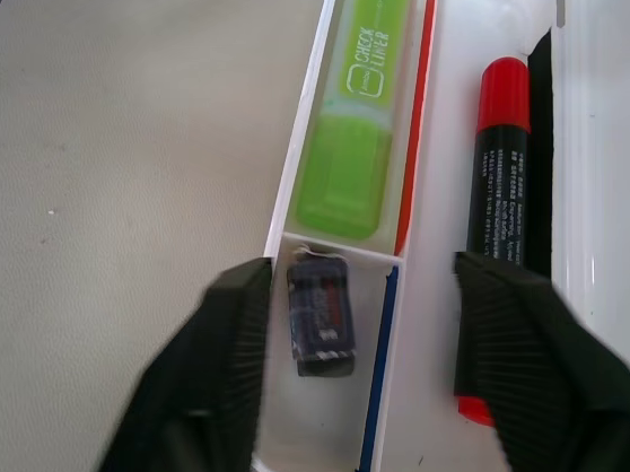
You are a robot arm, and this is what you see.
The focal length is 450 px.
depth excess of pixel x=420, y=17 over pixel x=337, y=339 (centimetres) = 5.1
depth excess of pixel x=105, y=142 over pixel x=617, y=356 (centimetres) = 7.7
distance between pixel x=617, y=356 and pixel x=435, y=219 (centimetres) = 8.2
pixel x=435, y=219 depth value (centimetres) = 14.4
